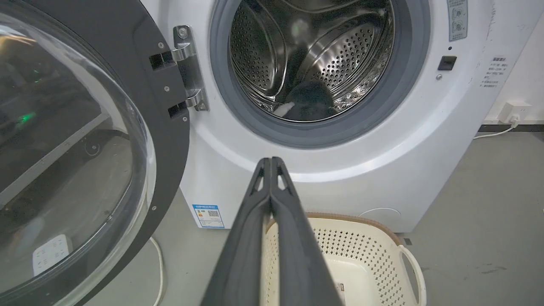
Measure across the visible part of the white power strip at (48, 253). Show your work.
True size: about 3.3 cm
Edge pixels: (43, 244), (55, 264)
Apparent size = sqrt((55 - 43)^2 + (264 - 244)^2) = 23 px
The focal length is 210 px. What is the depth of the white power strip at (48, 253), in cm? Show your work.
Depth = focal length * true size / apparent size = 210 * 3.3 / 23 = 30.1 cm
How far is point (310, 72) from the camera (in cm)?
73.4
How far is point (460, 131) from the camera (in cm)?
39.9
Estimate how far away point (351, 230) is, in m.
0.536
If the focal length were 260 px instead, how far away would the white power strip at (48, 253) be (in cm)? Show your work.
Depth = focal length * true size / apparent size = 260 * 3.3 / 23 = 37.3 cm
